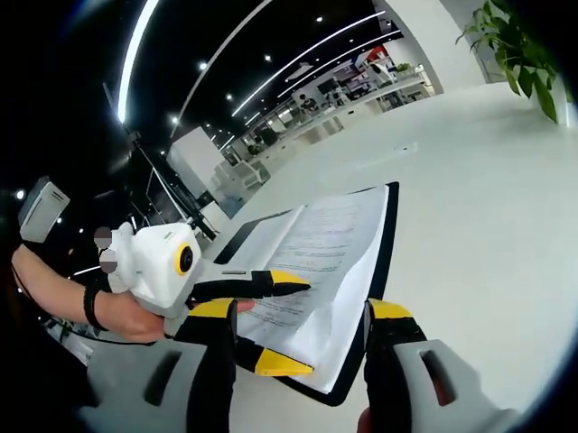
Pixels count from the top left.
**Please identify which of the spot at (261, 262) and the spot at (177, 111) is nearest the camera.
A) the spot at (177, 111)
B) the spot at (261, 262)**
B

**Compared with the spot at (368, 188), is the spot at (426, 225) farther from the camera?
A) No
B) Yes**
A

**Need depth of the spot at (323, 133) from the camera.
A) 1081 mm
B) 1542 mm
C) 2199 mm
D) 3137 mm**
D

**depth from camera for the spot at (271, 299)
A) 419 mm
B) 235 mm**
B

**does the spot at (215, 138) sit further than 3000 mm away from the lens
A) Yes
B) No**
A

